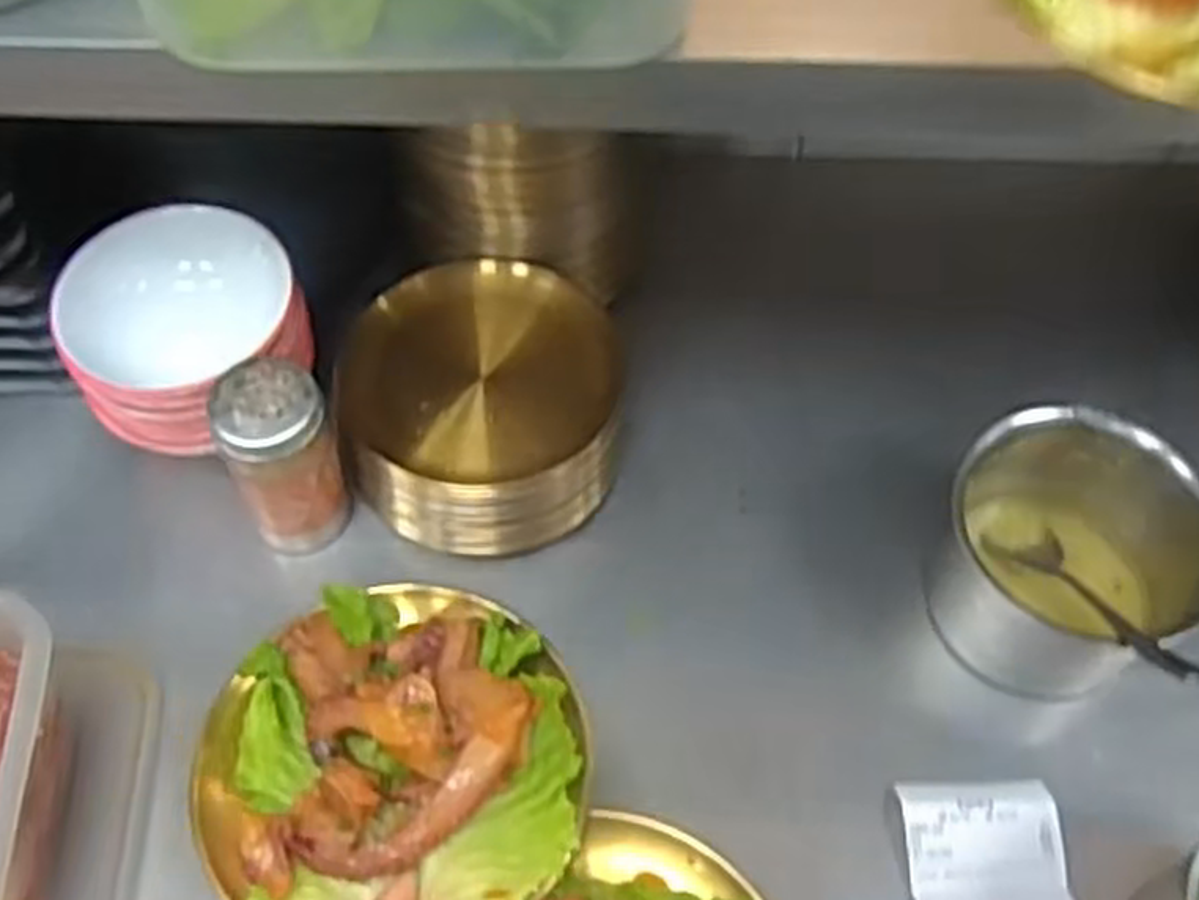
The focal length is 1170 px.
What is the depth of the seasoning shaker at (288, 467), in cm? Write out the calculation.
Endpoints: (249, 360), (313, 552)
Actual size ≈ 11.4 cm
Apparent size = sqrt((313 - 249)^2 + (552 - 360)^2) = 202 px
Distance from the camera = focal length * actual size / apparent size = 1170 * 11.4 / 202 = 66.0 cm
